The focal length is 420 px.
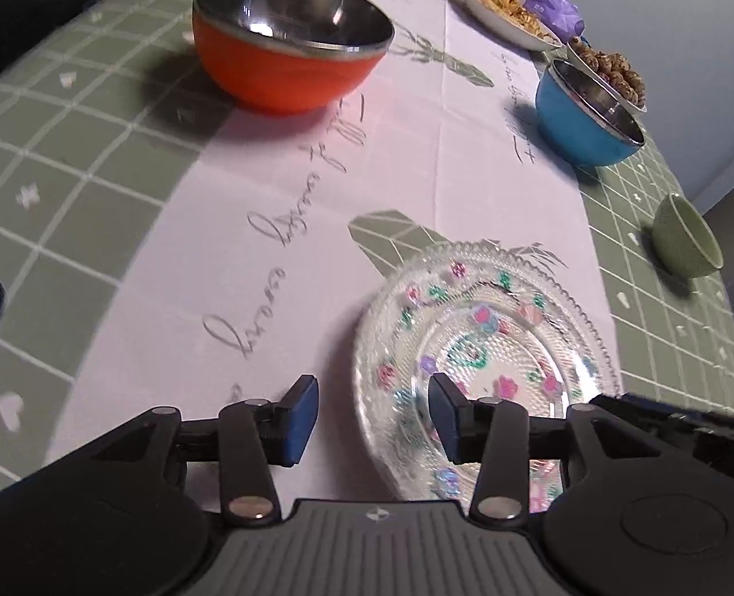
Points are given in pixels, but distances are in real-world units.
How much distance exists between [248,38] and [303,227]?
104 millimetres

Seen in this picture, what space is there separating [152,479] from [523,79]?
22.34 inches

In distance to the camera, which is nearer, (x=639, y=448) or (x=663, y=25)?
(x=639, y=448)

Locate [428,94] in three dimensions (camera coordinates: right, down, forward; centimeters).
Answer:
(5.4, -17.9, 34.0)

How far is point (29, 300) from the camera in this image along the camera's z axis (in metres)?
0.141

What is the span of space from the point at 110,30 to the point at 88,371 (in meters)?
0.278

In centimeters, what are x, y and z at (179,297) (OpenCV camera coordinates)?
(-8.1, 0.0, 17.1)

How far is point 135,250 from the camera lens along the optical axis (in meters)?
0.173

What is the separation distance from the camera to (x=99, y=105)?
0.203 meters

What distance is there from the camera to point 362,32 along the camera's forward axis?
248 millimetres

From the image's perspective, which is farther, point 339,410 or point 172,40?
point 172,40

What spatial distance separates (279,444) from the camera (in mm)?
102

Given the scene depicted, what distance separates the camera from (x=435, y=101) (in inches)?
13.33

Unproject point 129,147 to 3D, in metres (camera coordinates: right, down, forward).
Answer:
(-0.133, -0.082, 0.198)

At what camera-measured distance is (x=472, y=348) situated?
19.7 cm

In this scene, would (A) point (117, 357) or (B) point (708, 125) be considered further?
(B) point (708, 125)

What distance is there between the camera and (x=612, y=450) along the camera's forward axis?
8.1 cm

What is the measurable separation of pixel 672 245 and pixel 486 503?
0.403m

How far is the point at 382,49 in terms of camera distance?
0.698 ft

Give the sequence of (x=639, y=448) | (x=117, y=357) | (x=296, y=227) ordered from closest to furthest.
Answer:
(x=639, y=448), (x=117, y=357), (x=296, y=227)

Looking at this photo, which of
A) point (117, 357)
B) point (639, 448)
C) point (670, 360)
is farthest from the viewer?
point (670, 360)

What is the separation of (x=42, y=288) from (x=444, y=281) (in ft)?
0.619

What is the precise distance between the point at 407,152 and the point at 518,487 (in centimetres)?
25.4
